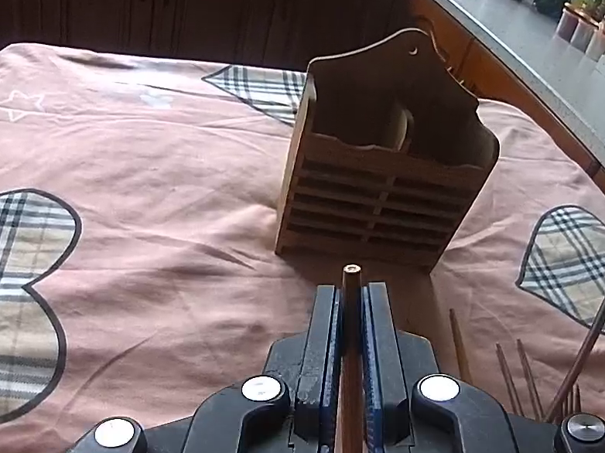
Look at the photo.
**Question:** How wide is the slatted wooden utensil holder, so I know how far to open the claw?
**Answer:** I'd estimate 6 inches.

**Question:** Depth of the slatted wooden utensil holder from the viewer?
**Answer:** Looks like 14 inches.

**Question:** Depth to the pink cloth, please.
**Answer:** Around 16 inches.

